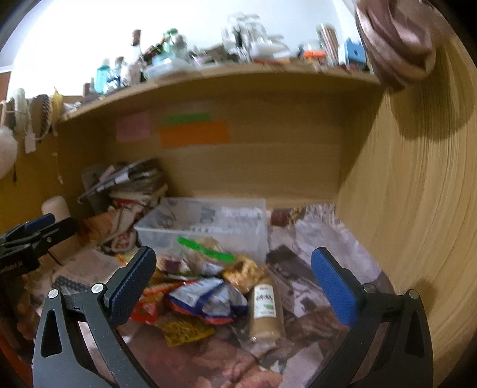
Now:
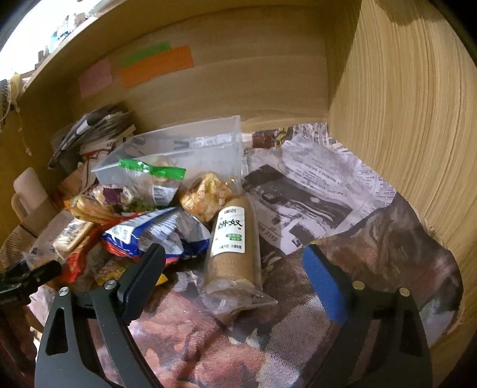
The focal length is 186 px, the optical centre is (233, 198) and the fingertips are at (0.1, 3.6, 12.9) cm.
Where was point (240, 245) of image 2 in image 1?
[273, 312]
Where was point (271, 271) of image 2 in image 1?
[288, 327]
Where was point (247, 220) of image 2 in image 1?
[275, 295]
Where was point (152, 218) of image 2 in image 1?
[210, 290]
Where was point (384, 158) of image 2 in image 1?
[376, 243]
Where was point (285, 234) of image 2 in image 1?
[297, 303]
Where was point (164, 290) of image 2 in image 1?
[211, 337]
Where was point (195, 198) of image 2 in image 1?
[240, 277]
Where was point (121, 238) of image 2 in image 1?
[185, 301]
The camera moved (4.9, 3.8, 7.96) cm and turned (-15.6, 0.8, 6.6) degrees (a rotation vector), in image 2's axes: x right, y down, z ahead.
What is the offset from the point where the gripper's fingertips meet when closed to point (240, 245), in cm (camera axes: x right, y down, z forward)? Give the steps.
In image 1: (273, 312)
Lens distortion: too large to triangulate
Depth by eye ≈ 12.7 cm
Right of the camera = (x - centre x) × depth / focal length = (240 - 233) × 12.7 / 186 = 0.5 cm
Down from the camera = (y - centre y) × depth / focal length = (245 - 198) × 12.7 / 186 = 3.2 cm
Offset = (right, down, depth) - fingertips = (0.5, 3.2, 12.7) - (0.1, 3.6, 12.9) = (0.4, -0.4, -0.2) cm
Would the fingertips close on that exact spot? yes
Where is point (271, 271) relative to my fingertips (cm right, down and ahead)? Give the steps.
In image 1: (288, 327)
Lens distortion: too large to triangulate
Depth by eye ≈ 13.8 cm
Right of the camera ≈ 3.0 cm
Down from the camera ≈ 5.8 cm
Offset = (right, down, depth) - fingertips = (3.0, 5.8, 13.8) - (0.1, 3.6, 12.9) = (2.9, 2.2, 0.9) cm
Would the fingertips close on that exact spot? no
